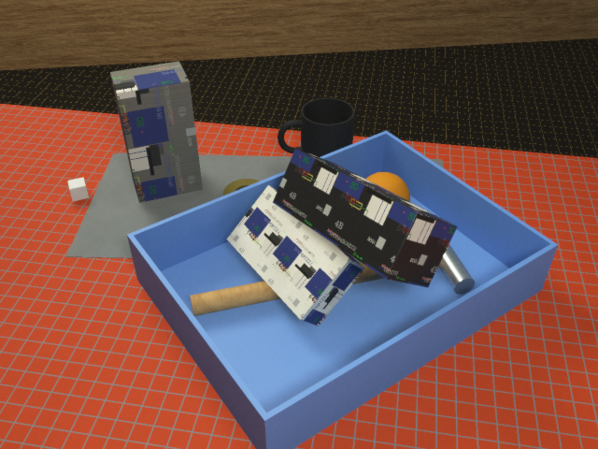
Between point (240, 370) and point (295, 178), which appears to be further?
point (295, 178)

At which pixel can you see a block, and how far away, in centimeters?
[78, 189], 89.5 centimeters

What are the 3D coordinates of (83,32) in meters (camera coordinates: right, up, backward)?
(-1.040, 0.928, -3.036)

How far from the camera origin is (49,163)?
0.979 metres

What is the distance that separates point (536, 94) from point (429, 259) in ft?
8.422

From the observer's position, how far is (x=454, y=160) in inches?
38.80

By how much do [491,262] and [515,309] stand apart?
77mm

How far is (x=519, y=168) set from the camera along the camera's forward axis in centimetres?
96.8

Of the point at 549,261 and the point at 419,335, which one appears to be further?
the point at 549,261

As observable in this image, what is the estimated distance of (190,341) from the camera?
67.2cm

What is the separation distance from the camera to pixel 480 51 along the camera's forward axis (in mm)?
3272

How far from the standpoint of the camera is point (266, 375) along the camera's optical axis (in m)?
0.671

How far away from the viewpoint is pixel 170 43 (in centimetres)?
312.6

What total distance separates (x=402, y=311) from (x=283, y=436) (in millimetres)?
227

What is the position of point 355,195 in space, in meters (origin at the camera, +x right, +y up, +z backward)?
(0.060, 0.030, -0.670)

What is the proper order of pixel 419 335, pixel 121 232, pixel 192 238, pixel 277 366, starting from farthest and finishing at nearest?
pixel 121 232
pixel 192 238
pixel 277 366
pixel 419 335

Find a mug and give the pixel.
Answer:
(321, 134)

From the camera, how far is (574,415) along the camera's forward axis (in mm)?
639

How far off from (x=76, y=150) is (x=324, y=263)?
1.702ft
